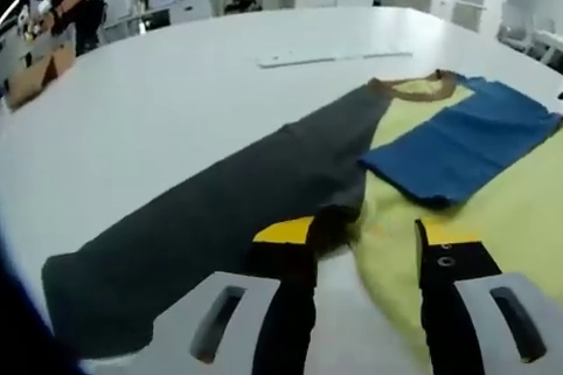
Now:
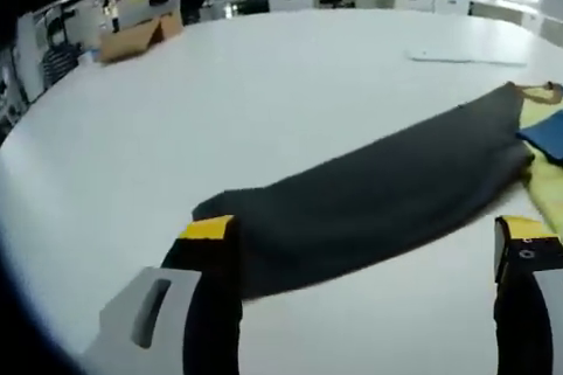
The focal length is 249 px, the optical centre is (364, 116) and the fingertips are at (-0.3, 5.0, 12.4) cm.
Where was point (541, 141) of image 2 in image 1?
[397, 169]
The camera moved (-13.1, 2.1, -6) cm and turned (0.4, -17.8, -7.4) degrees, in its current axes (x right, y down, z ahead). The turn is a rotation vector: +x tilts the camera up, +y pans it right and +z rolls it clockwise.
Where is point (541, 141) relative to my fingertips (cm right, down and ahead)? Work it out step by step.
Match in image 1: (397, 169)
Lens distortion: too large to triangulate
Depth: about 24.0 cm
Right of the camera: about 21.0 cm
Down from the camera: about 3.1 cm
From the fingertips = (right, down, depth) - fingertips = (21.0, 3.1, 24.0) - (-0.3, 5.0, 12.4) = (21.3, -1.9, 11.6) cm
Is that point where the fingertips would close? no
